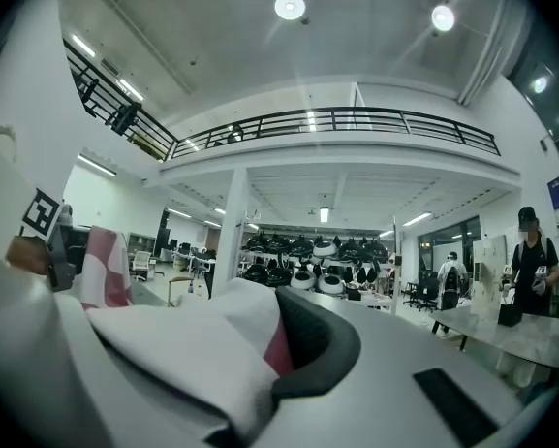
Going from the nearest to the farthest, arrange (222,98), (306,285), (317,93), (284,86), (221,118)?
(306,285)
(284,86)
(222,98)
(317,93)
(221,118)

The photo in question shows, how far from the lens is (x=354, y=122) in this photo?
6.327 ft

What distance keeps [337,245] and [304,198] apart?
174.4 cm

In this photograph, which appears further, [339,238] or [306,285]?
[339,238]

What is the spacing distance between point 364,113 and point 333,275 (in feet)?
8.844

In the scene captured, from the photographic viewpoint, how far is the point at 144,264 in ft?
10.476

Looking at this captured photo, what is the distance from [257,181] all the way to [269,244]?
168.7cm

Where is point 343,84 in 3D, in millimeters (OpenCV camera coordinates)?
(1903, -4053, 3077)

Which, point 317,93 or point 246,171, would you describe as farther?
point 317,93

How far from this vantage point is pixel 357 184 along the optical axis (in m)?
2.611

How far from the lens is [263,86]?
270.4 cm

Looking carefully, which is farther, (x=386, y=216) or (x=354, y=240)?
(x=386, y=216)

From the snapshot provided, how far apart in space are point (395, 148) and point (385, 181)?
0.946 m

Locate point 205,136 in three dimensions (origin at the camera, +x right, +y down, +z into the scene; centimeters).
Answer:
(-178.4, -209.8, 298.5)

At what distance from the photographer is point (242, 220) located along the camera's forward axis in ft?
6.519

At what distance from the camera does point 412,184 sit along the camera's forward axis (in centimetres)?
219.2

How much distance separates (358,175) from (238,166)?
2023mm

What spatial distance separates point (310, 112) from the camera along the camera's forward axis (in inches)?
86.57

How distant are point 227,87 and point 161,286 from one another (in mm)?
5663

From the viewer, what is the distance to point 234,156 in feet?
7.124

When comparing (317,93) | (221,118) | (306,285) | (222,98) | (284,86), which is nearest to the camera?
(306,285)

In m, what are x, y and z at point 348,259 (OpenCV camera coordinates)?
(0.756, 0.396, 1.529)

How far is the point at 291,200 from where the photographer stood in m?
3.822
